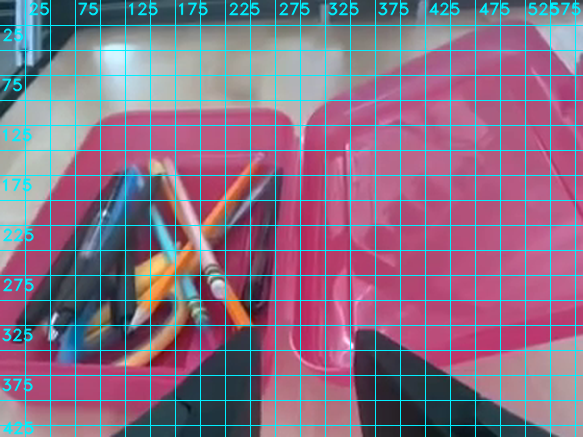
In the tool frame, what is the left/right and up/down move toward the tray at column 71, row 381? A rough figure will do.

left by 9 centimetres, down by 6 centimetres

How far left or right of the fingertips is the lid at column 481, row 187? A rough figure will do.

right by 9 centimetres

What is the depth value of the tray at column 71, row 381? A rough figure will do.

21 centimetres

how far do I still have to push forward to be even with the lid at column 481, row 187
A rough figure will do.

15 centimetres

